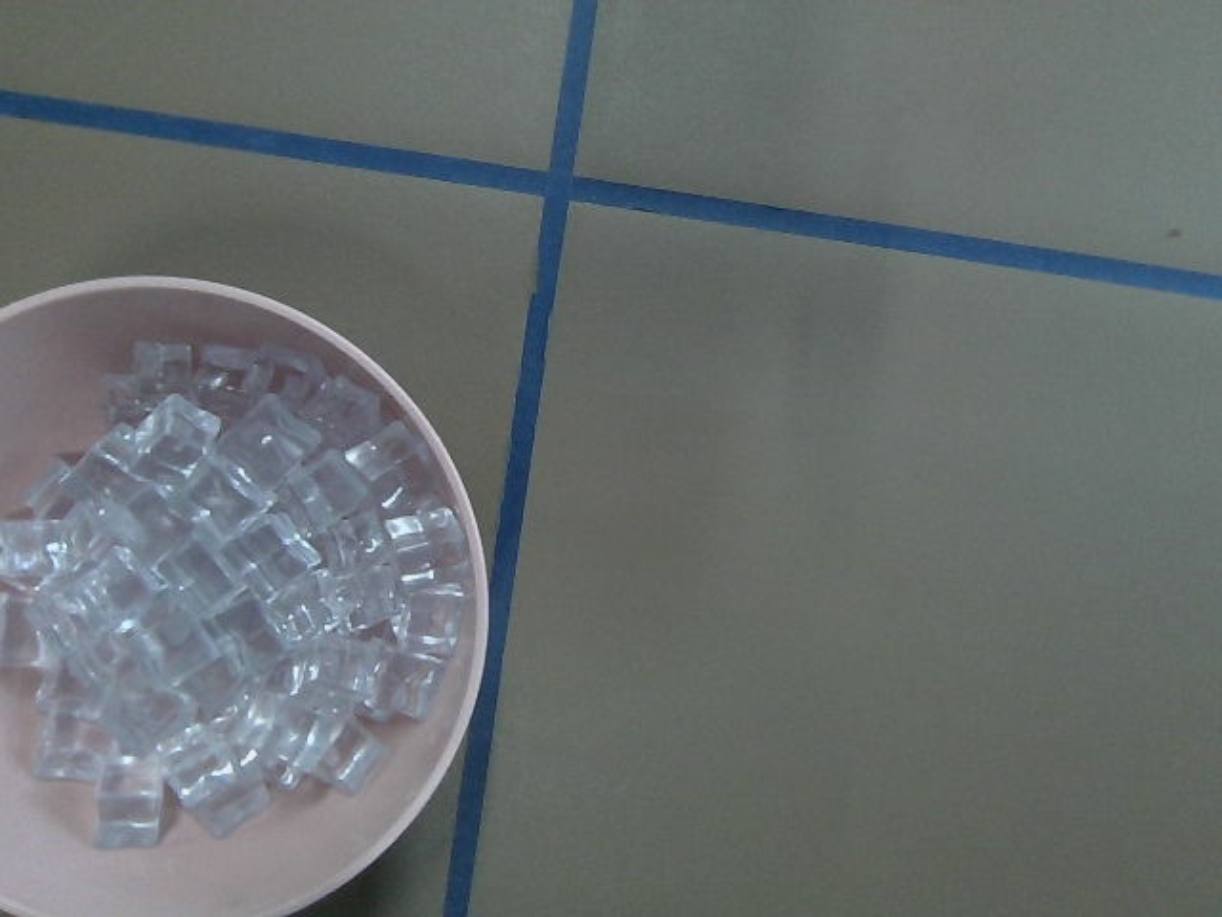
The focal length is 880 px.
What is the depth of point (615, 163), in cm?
36.4
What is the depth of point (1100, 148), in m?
0.372
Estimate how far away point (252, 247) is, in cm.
35.9
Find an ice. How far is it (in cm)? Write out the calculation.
Position in the image: (128, 793)
Edges: (129, 757), (129, 845)
Span in pixels = 845 - 757 = 88 px
Real span ≈ 2.9 cm
Depth = focal length × real span / span in pixels = 880 × 2.9 / 88 = 29.0 cm
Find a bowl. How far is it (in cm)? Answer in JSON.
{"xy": [65, 335], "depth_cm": 28.4}
